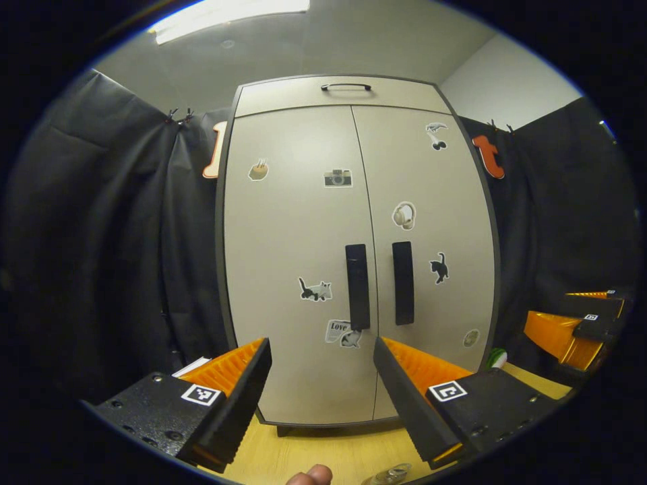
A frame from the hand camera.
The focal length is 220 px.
The z-distance from the camera to the black vertical bar handle near column 357, row 285 is 293 mm.
The estimated depth of the tall pale-grey two-door cabinet near column 294, row 229 from the camera is 331 mm.
The distance between the lens and the dark handle near column 347, row 85 is 364 mm.
A string stretched from the black vertical bar handle near column 357, row 285 to the tall pale-grey two-door cabinet near column 294, row 229 would measure 136 mm.
